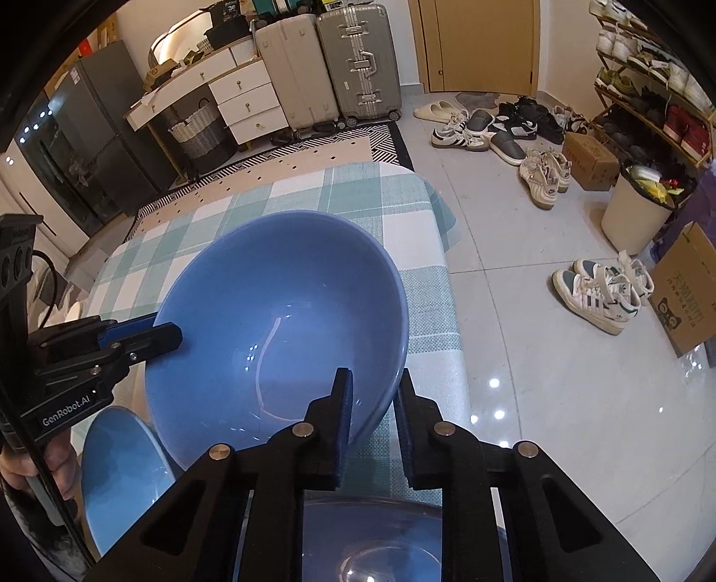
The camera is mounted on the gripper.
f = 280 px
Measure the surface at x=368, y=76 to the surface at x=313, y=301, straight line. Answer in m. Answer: 1.610 m
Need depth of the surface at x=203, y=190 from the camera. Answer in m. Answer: 1.452 m
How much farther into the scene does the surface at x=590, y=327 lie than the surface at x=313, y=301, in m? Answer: 0.451 m
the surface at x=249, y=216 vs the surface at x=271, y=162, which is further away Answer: The surface at x=271, y=162
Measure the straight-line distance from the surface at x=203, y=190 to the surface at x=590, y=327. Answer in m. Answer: 2.140 m
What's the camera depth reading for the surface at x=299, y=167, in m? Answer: 1.302 m
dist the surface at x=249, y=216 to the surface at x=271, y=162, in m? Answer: 1.359 m
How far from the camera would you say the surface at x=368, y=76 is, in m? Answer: 1.140 m
